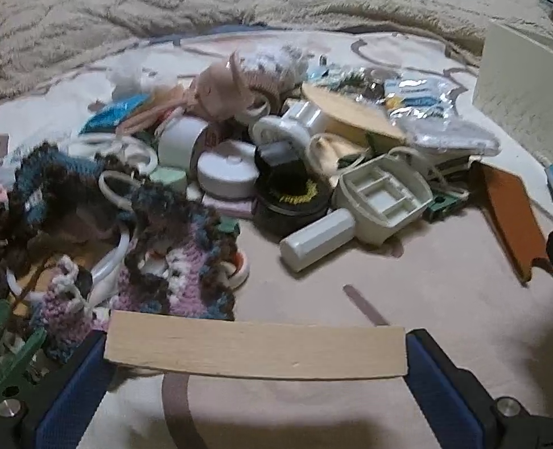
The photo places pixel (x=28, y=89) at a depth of 0.363m.
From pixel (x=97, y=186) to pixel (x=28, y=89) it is 0.353m.
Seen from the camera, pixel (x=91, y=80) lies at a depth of 0.383m.
